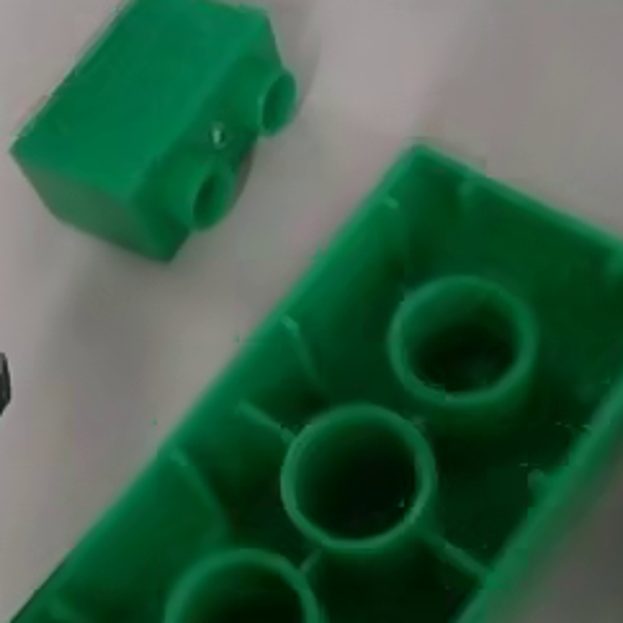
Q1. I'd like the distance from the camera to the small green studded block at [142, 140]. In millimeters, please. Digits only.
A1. 118

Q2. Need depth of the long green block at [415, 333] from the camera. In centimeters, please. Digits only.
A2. 10.0

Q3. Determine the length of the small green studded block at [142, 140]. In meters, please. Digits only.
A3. 0.035

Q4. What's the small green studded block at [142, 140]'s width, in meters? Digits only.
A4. 0.024

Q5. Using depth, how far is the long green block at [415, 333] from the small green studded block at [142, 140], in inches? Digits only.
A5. 1.6

